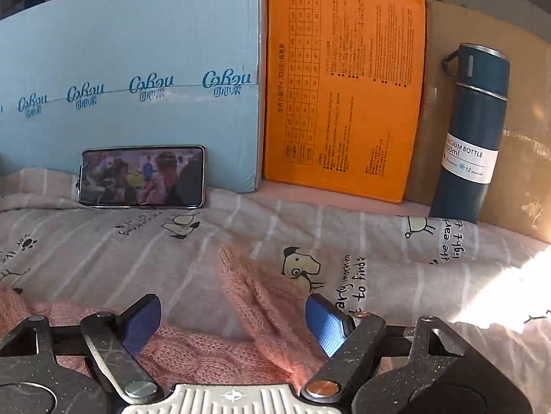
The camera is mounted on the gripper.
1. Quick check: width of the phone?
68 mm.
2. How far from the light blue box at pixel (150, 61) is the phone at pixel (153, 176)?
129 mm.
